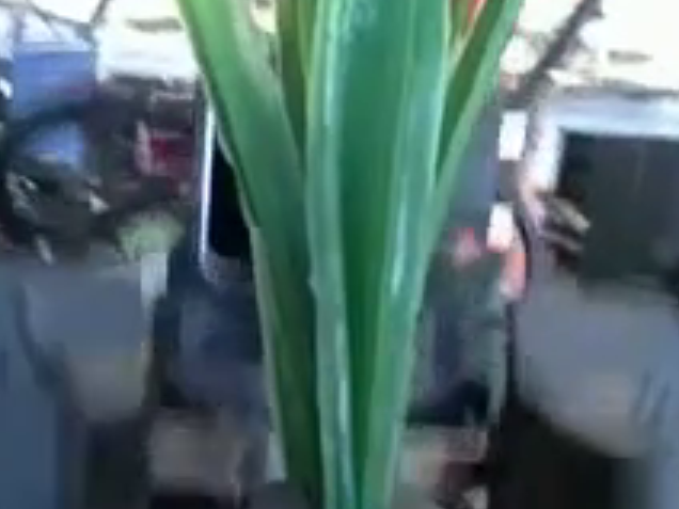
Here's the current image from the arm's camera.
The front-to-back separation from the spot at pixel [347, 446] back to the spot at pixel [43, 475] is 2.4 in.
The distance from the camera to the spot at pixel [635, 507] is 6.4 in.
The range from the camera to the spot at pixel [530, 372] is 7.1 in.
The spot at pixel [75, 302] has a depth from the camera of 6.6 in.
The distance between the lens and the spot at pixel [443, 331] is 7.5 in.
